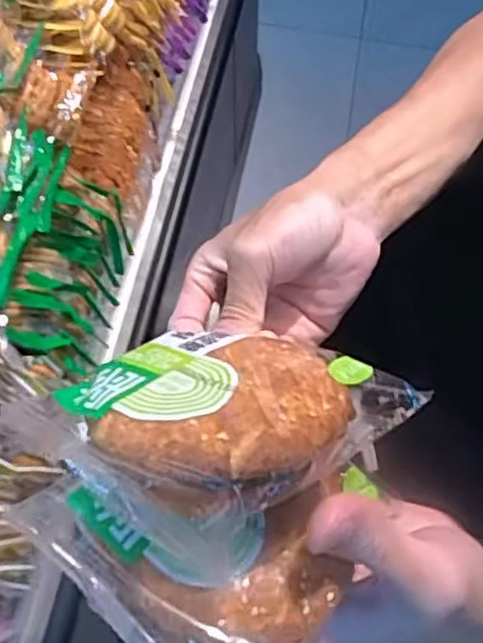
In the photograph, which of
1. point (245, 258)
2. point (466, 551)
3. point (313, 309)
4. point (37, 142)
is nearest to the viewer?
point (466, 551)

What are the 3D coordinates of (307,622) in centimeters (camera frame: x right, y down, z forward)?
(2.3, 9.8, 25.8)

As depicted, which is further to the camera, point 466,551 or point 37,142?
point 37,142

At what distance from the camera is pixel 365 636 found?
0.288 meters

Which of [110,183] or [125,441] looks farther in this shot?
[110,183]

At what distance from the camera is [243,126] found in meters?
1.507

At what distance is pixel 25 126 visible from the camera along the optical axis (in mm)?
490

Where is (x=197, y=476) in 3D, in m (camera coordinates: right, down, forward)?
(-0.014, 0.046, 0.229)

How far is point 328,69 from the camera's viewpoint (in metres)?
2.058

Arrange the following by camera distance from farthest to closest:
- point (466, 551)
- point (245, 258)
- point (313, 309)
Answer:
point (313, 309), point (245, 258), point (466, 551)

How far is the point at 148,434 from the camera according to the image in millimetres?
238

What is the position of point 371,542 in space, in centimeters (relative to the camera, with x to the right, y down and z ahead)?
(4.6, 7.4, 25.9)

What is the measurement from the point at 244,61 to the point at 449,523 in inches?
49.15

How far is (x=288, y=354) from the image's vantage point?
0.290m

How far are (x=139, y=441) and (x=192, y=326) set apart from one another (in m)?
0.137

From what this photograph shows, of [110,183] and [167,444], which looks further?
[110,183]

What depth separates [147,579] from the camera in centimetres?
25.3

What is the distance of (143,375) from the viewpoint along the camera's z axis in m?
0.268

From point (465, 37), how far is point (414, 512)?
0.299 metres

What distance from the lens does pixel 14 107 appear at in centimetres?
48.0

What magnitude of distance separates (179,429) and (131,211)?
17.01 inches

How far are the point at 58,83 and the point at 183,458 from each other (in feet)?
1.195

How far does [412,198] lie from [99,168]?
12.63 inches
